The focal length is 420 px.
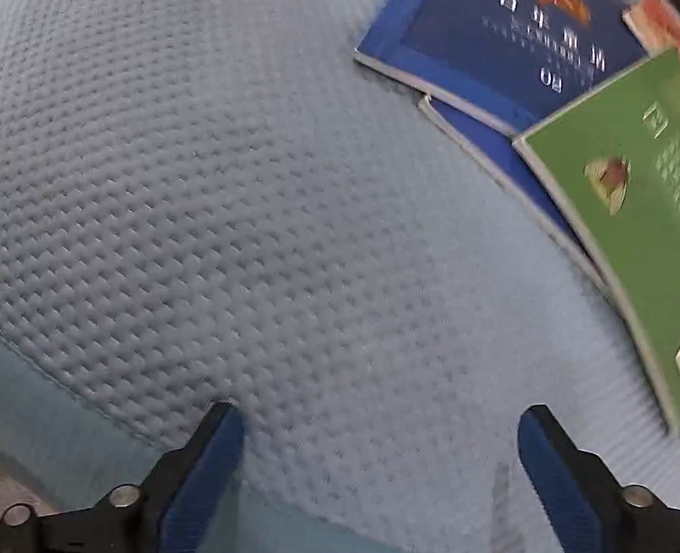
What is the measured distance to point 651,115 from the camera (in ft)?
0.559

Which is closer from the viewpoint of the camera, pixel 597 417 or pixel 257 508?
pixel 257 508

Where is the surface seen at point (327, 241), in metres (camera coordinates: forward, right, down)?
(0.132, -0.004, -0.011)

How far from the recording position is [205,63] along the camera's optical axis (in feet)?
0.442

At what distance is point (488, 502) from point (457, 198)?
4.38 inches

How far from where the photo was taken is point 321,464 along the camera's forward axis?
118 mm

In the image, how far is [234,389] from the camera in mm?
117

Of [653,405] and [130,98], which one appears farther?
[653,405]

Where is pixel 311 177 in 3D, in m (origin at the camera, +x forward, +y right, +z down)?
(0.135, -0.009, -0.032)

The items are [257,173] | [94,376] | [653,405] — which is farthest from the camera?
[653,405]

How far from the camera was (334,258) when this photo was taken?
0.131m

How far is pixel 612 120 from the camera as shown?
0.160 m

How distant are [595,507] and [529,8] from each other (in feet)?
0.754

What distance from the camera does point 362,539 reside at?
0.116 m

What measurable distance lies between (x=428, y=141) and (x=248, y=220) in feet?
0.236

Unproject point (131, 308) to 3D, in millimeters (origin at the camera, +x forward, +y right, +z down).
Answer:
(115, -63, 9)

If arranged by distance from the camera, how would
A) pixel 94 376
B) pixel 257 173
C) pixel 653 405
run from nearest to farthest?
pixel 94 376
pixel 257 173
pixel 653 405

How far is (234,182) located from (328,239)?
0.117ft

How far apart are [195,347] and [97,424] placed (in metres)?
0.040

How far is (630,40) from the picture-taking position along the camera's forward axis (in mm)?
197

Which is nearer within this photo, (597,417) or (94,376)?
(94,376)

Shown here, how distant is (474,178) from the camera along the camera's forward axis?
149 millimetres

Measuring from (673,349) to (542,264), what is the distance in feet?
0.280
